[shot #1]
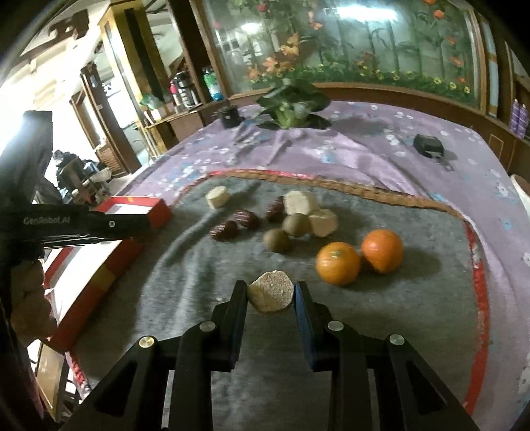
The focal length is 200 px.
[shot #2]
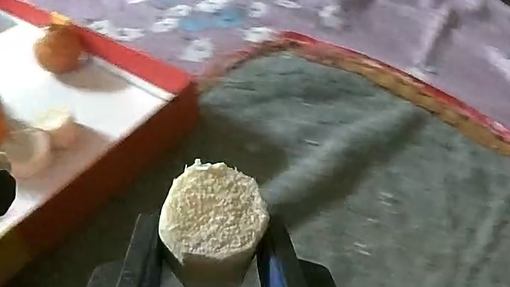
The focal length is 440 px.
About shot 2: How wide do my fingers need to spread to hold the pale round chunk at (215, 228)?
Approx. 25 mm

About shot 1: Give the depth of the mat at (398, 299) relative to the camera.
Approx. 129 mm

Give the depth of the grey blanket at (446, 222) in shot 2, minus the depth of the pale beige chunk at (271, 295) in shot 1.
76 mm

